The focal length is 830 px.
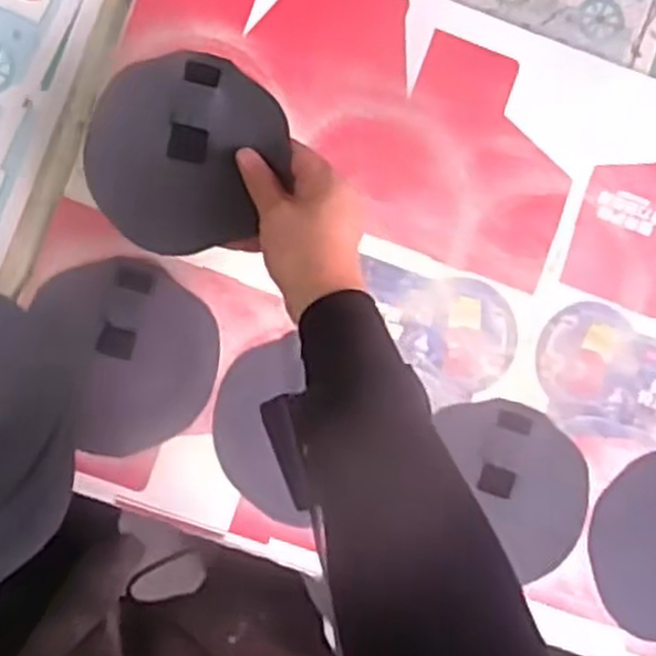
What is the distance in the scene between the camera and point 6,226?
61.2 cm

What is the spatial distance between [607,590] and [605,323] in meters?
0.214

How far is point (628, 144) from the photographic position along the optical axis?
720mm

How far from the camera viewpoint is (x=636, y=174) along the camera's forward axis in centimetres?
73.1

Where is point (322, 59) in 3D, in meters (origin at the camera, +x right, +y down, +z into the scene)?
(-0.004, -0.217, 0.649)

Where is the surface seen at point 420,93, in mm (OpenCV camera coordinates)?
(75, -194, 675)

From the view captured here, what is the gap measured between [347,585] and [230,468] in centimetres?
22.2

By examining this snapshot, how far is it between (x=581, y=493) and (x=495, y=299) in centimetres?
17.3

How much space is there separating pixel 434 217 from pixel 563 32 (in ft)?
0.658

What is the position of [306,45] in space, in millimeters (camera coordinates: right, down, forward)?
(-17, -227, 643)

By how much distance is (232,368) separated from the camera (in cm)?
67.2

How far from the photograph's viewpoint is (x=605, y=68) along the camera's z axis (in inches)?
27.97

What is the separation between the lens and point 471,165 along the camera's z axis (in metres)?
0.694

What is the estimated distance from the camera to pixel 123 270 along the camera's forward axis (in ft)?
2.077

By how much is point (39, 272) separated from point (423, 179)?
31.7 cm

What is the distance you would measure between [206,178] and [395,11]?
223 mm

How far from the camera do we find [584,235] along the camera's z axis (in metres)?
0.726

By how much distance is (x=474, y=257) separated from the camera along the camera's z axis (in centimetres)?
70.5
